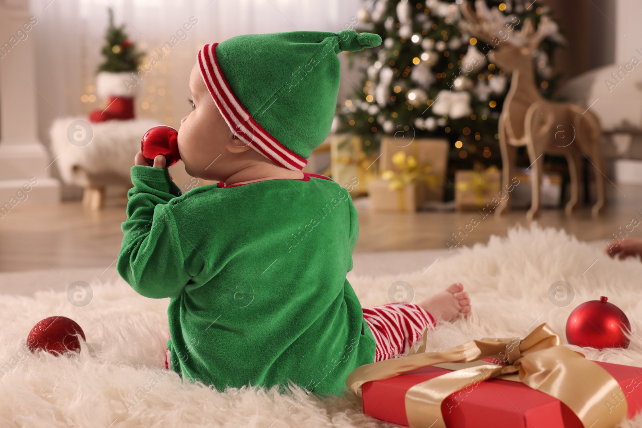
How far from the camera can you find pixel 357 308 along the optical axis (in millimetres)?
818

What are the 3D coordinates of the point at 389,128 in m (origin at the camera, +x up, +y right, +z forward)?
(0.47, 0.38, 3.24)

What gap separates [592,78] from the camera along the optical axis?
138 inches

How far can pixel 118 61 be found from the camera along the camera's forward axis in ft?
11.1

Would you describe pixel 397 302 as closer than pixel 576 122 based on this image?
Yes

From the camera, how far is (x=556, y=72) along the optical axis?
456 centimetres

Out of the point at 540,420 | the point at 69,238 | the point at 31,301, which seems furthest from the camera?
the point at 69,238

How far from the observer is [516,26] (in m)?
3.19

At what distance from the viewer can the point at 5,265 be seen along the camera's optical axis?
1807mm

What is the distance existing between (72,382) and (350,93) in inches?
135

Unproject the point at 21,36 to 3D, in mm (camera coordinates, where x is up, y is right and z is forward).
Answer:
(1048, -1767, 3482)

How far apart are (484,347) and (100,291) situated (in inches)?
35.5

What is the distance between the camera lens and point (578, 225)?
250cm

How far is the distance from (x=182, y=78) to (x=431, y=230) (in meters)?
2.18

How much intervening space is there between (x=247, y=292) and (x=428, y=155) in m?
2.63

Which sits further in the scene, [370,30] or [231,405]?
[370,30]

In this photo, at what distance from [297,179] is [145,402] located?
0.32 m

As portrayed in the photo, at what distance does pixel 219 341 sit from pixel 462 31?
281cm

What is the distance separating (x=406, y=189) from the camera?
10.1ft

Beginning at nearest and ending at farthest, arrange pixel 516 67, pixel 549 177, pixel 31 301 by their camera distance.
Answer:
1. pixel 31 301
2. pixel 516 67
3. pixel 549 177

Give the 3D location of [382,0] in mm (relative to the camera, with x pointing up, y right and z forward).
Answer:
(1199, 348, 3311)

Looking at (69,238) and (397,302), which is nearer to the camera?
(397,302)

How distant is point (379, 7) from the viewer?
332 centimetres
